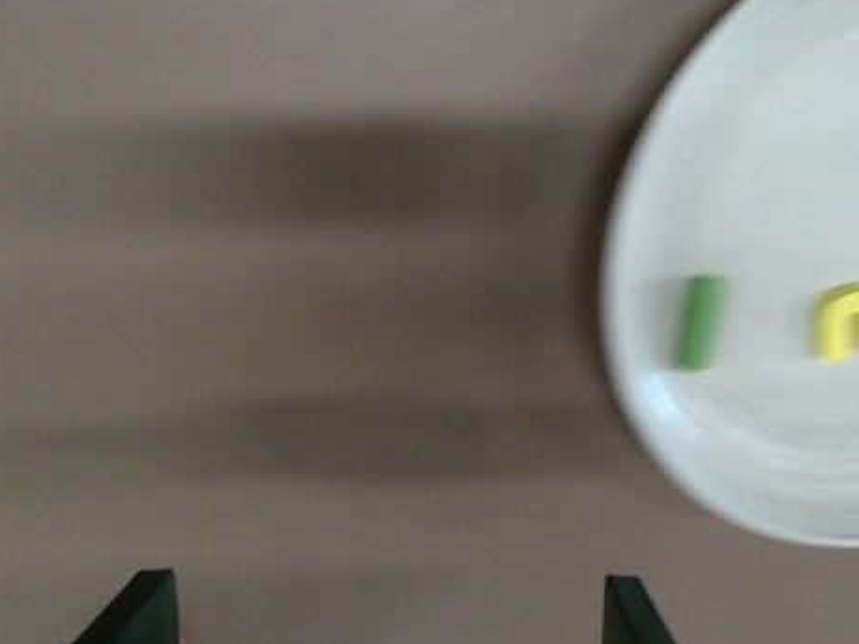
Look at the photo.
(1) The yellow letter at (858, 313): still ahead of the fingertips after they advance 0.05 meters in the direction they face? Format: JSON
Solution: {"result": true}
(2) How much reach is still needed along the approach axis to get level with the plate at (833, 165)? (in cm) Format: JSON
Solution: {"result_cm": 6.9}
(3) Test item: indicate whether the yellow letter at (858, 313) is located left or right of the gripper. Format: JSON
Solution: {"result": "right"}
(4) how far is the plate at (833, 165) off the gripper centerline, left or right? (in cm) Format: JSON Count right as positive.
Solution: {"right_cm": 13.2}
